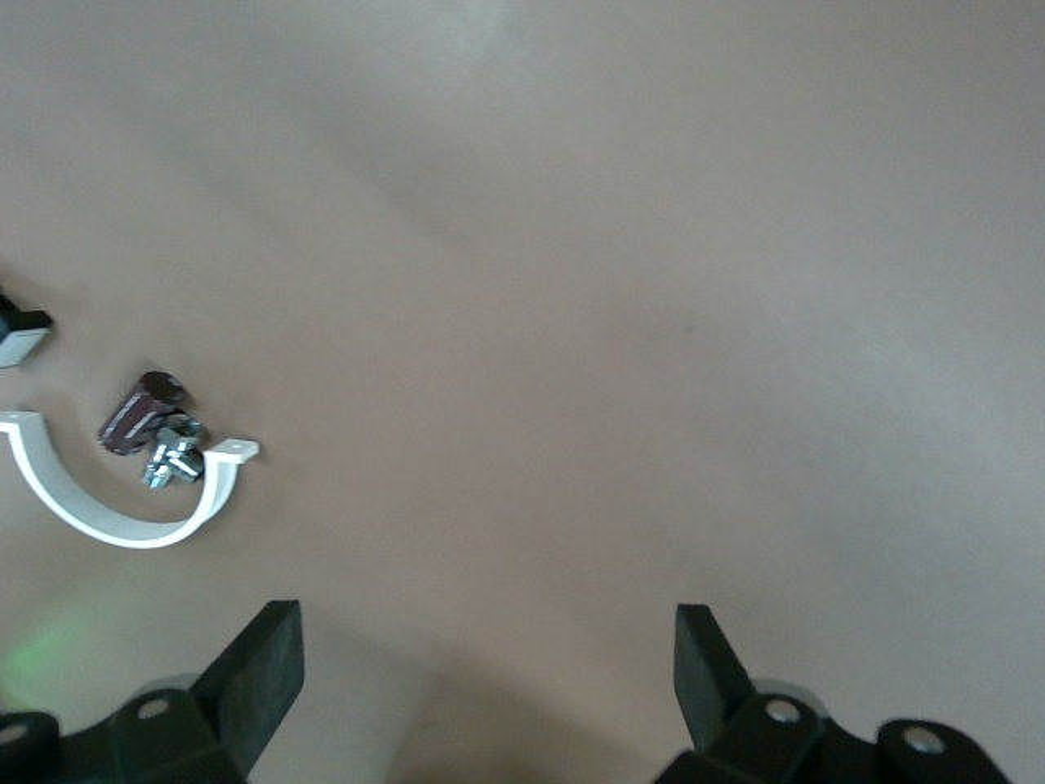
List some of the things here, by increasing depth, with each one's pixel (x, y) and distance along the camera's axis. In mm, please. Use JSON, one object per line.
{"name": "dark brown cylindrical capacitor", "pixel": [155, 396], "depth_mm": 422}
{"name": "silver metal connector", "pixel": [177, 454], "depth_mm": 443}
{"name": "white curved plastic bracket", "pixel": [35, 454], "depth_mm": 461}

